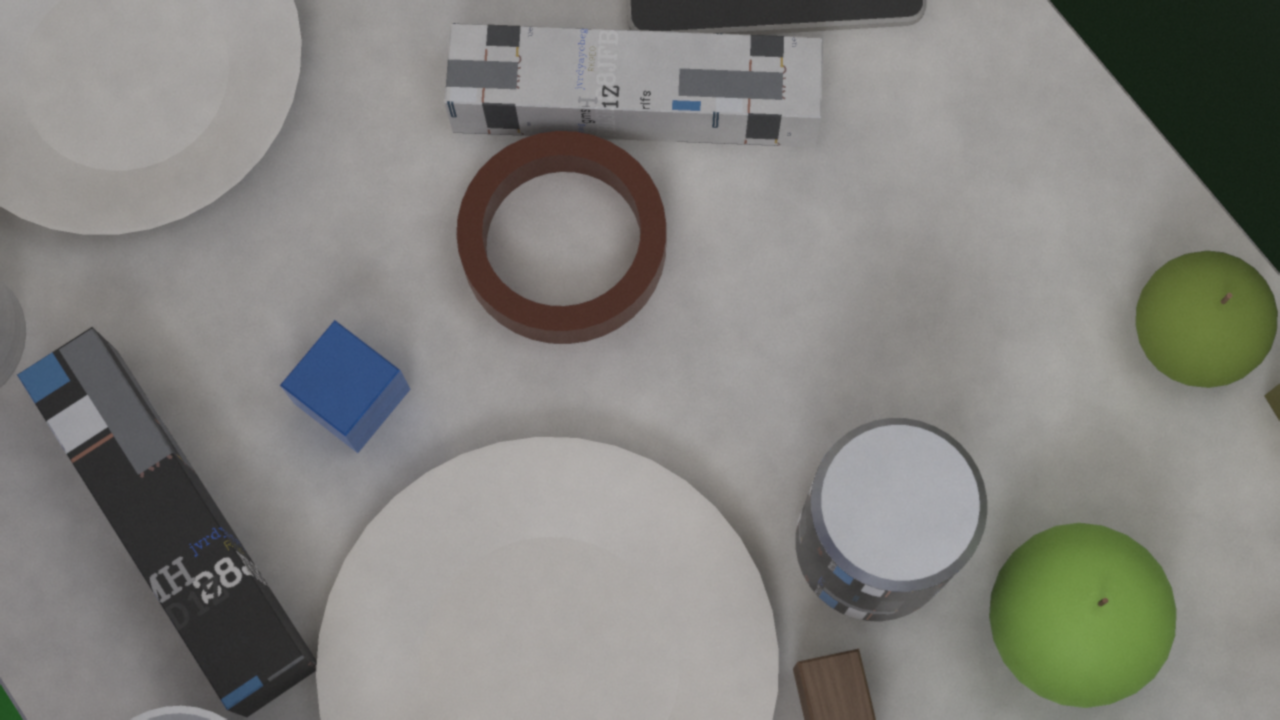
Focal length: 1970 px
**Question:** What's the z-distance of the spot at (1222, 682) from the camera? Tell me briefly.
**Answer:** Around 0.91 m.

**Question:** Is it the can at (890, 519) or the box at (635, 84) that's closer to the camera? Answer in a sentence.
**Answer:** I'd say the can.

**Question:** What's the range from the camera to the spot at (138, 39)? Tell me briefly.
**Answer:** Somewhere near 0.99 m.

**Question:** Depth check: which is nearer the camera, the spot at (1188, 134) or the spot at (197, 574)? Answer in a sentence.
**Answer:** The nearer one is the spot at (197, 574).

